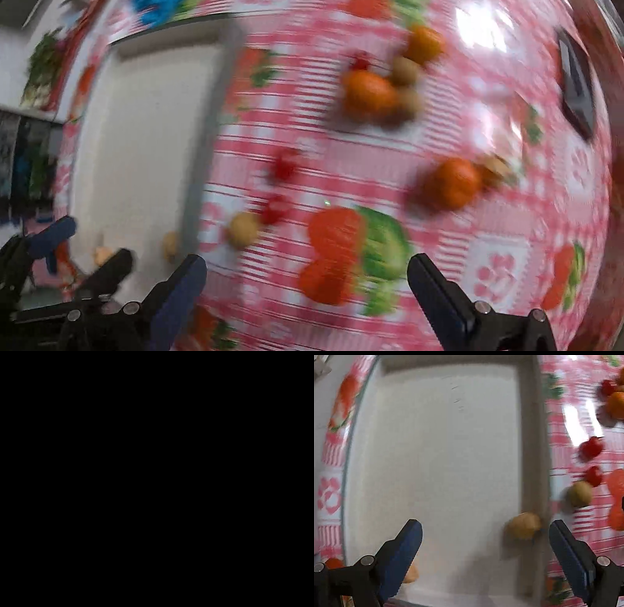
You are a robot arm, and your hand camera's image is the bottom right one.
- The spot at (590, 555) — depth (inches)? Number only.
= 2.6
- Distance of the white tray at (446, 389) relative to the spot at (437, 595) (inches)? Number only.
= 9.2
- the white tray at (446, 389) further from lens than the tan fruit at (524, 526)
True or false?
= true
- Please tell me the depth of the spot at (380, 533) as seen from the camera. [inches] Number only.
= 7.8
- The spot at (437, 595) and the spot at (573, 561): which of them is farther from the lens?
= spot at (437, 595)
